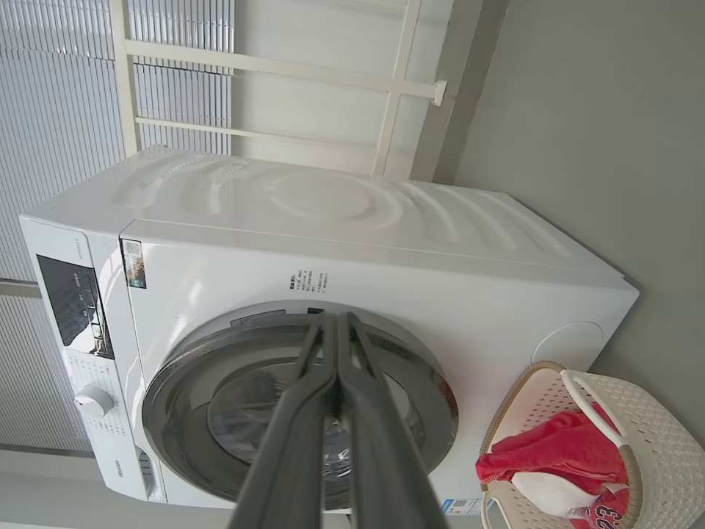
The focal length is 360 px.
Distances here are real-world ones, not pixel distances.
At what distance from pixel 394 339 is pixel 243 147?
119.4cm

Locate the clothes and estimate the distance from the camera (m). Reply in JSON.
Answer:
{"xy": [554, 455], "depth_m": 0.480}

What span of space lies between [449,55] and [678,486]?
1.309 metres

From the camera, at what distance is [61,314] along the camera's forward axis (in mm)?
471

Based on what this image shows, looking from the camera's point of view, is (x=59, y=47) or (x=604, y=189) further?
(x=59, y=47)

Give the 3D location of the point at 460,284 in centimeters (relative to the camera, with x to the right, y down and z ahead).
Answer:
(14.4, 2.8, 49.7)

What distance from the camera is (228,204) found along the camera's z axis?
1.876 ft

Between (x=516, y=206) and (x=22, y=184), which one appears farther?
(x=22, y=184)

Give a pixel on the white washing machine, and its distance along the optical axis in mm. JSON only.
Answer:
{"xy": [371, 242], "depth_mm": 534}

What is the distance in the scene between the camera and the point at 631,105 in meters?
0.631

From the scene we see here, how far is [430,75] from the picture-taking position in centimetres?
139.9

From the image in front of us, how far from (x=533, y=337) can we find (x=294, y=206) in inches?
17.01

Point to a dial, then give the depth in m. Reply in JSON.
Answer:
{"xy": [94, 400], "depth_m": 0.540}

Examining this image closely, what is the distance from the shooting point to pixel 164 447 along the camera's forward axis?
532 millimetres

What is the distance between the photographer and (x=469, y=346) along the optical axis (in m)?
0.544

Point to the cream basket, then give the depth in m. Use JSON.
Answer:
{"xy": [664, 447], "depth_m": 0.399}

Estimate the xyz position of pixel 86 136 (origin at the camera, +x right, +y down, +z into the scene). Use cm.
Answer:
(-105.6, -51.2, 138.0)

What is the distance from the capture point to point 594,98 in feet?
2.363

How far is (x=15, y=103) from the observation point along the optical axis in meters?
1.311

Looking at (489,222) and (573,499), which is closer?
(573,499)

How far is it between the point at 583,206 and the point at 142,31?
57.17 inches
